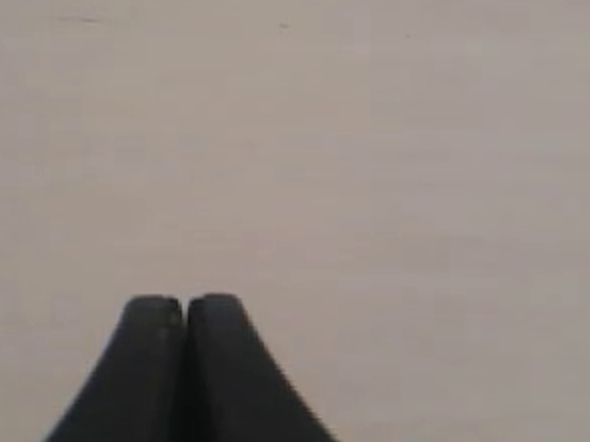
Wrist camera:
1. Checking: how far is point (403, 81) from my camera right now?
52.9 cm
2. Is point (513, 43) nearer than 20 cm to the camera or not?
No
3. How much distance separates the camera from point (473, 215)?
44.7 cm
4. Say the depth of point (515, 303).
40.8 cm
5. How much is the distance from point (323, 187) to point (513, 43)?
18.4 cm
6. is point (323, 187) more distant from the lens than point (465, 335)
Yes
